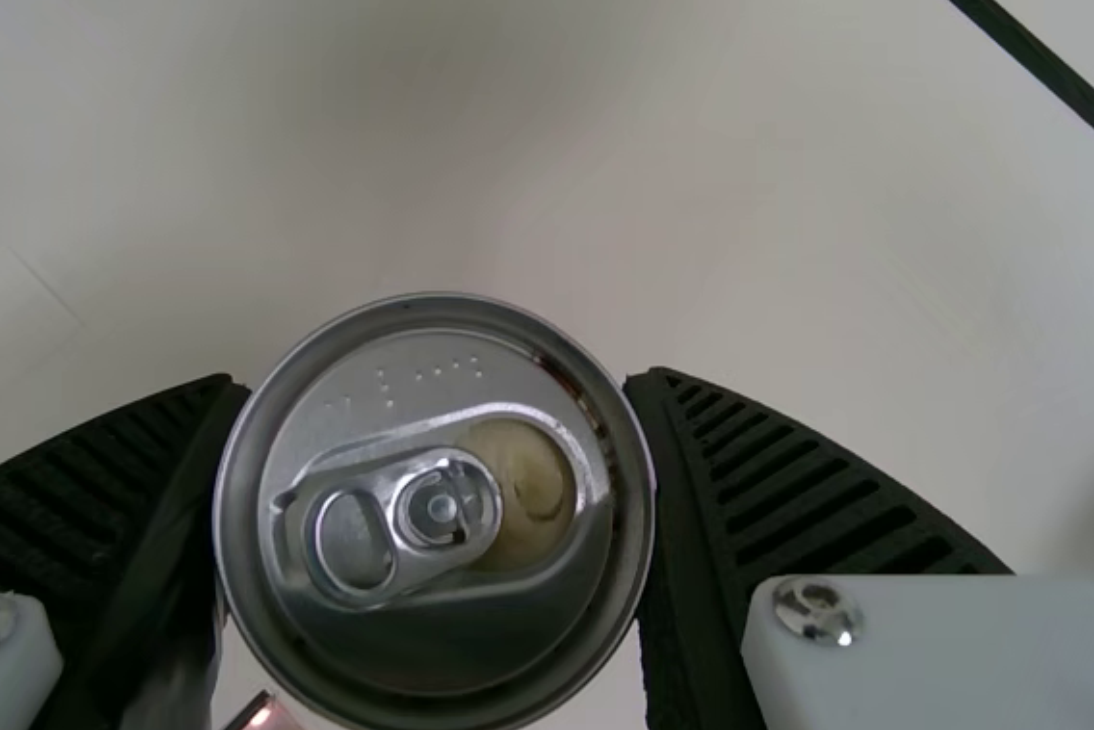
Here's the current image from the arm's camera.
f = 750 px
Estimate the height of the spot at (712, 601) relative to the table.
17.3 cm.
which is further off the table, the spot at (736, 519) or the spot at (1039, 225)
The spot at (736, 519).
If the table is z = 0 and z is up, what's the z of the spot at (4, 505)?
15.5 cm.
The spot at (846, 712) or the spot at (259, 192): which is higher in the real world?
The spot at (846, 712).
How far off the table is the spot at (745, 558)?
17.0 cm.
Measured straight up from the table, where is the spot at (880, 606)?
18.6 cm.
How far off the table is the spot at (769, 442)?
15.6 cm.
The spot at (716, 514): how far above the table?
16.5 cm.
